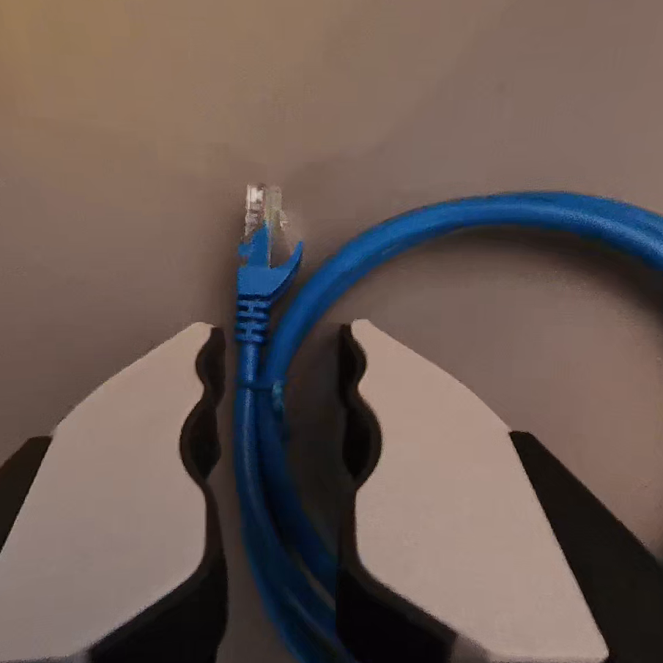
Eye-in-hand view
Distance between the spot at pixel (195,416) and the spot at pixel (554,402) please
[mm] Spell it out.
eighty-two millimetres
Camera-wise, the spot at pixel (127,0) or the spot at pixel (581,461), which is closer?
the spot at pixel (581,461)
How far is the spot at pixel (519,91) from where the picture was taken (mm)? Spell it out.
one hundred forty-eight millimetres
